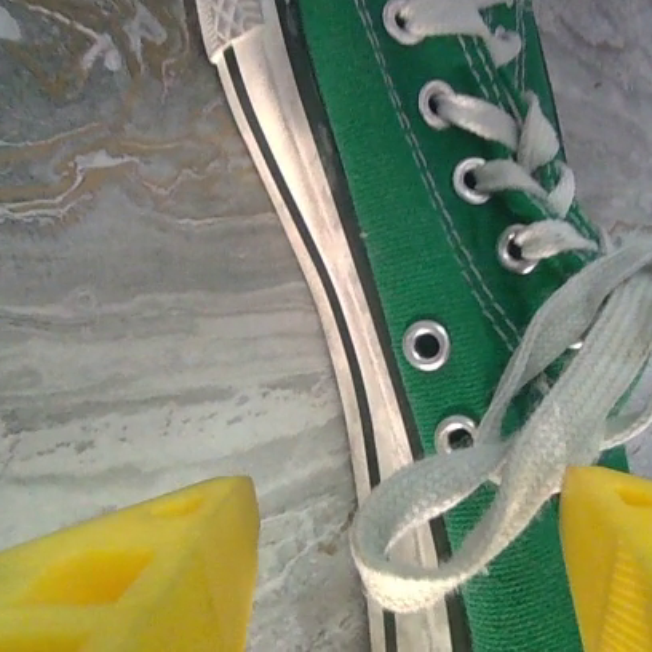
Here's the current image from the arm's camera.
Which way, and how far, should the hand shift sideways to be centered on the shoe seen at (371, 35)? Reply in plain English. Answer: 0.006 m left to line up with the shoe seen at (371, 35).
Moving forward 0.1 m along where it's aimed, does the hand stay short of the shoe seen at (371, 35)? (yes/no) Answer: No
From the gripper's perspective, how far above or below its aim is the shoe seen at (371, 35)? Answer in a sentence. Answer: Go 0.060 m up.
